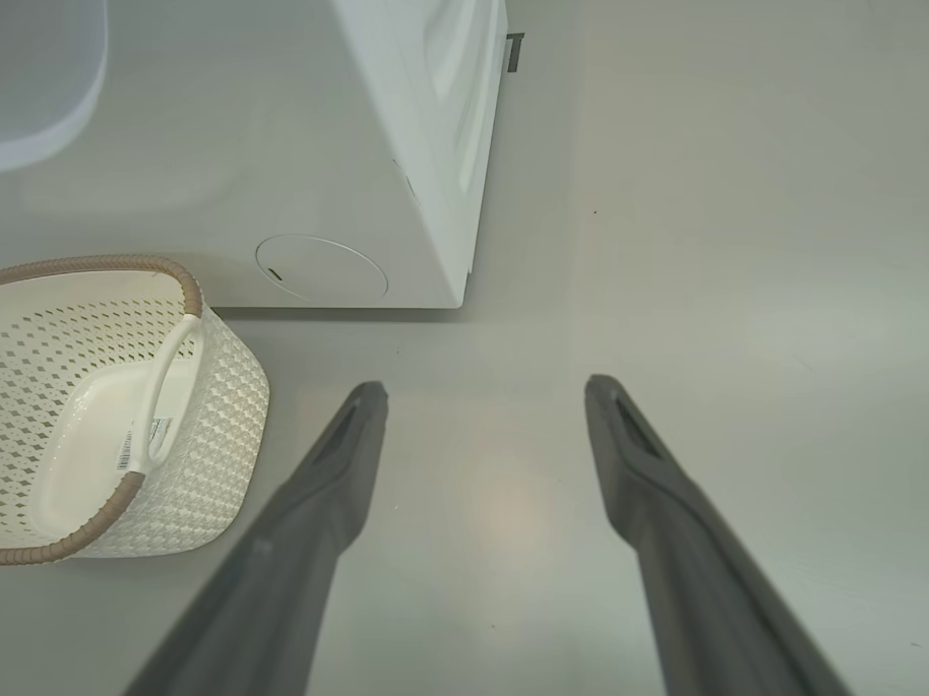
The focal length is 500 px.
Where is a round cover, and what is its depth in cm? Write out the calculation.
Pixel: (319, 267)
Endpoints: (255, 251), (387, 292)
Size in the image = √((387 − 255)² + (292 − 251)²) = 138 px
Physical size ≈ 10.5 cm
Distance from the camera = focal length × physical size / size in the image = 500 × 10.5 / 138 = 38.0 cm
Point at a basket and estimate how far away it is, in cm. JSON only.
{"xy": [212, 412], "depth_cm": 35.7}
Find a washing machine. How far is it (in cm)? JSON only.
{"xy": [296, 118], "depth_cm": 26.4}
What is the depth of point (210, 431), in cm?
35.5
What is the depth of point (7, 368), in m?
0.443
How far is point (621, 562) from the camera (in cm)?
33.9
